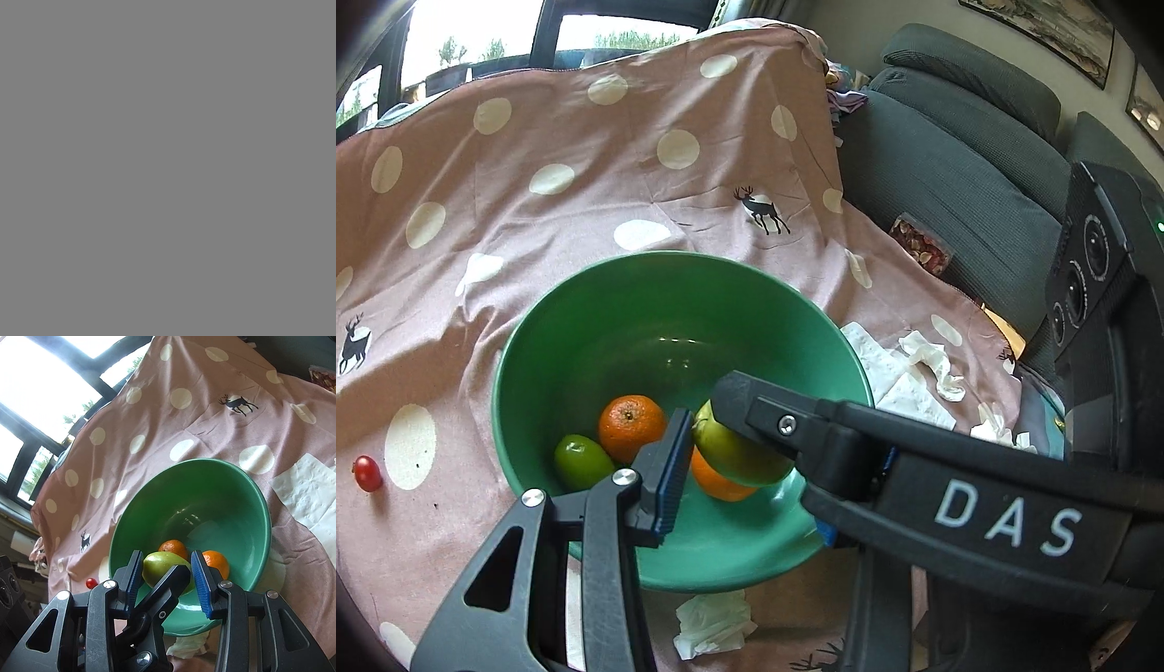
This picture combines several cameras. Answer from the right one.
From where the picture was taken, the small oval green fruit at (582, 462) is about 146 millimetres away.
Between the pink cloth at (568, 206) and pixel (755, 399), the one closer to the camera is pixel (755, 399).
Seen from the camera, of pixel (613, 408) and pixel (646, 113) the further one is pixel (646, 113).
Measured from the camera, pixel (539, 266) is 264 millimetres away.
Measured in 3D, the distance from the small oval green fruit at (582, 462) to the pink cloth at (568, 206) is 332 millimetres.
